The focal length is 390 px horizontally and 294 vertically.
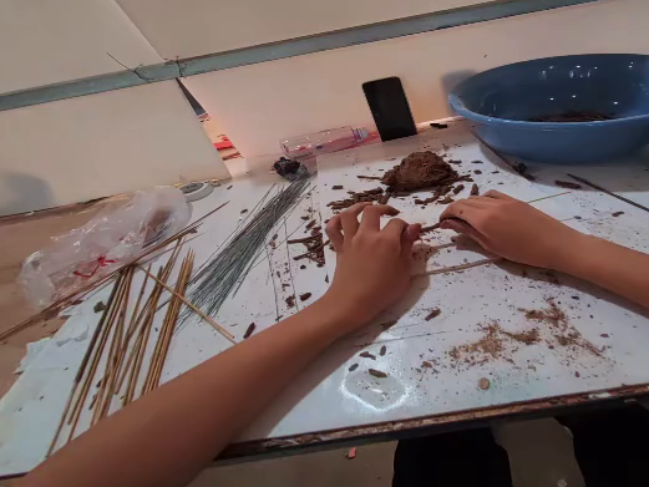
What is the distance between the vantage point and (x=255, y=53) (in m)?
0.64

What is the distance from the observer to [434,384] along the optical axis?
0.35m

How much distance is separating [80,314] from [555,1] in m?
0.95

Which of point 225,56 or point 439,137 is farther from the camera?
point 439,137

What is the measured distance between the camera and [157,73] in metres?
0.70

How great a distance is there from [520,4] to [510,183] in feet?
1.32

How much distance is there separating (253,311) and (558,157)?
1.731 feet

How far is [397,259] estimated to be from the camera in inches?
16.28

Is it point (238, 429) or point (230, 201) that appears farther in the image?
point (230, 201)

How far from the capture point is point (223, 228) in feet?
2.27

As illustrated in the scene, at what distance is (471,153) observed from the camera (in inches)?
24.97

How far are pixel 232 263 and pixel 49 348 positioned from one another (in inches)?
9.33

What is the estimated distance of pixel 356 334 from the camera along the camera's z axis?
1.361 ft

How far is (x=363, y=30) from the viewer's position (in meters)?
0.59

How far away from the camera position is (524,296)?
0.38 m

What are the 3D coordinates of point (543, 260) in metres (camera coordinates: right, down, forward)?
(0.220, 0.024, 0.365)

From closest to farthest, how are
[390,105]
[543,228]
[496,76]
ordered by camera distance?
[543,228]
[496,76]
[390,105]

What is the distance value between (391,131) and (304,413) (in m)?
0.64

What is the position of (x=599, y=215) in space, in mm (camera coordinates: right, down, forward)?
(347, -42, 434)

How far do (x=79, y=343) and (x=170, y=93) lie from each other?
0.57 metres

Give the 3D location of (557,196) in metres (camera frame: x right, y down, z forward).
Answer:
(0.322, -0.083, 0.482)

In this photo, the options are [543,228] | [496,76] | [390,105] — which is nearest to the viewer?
[543,228]

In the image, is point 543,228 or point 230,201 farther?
point 230,201
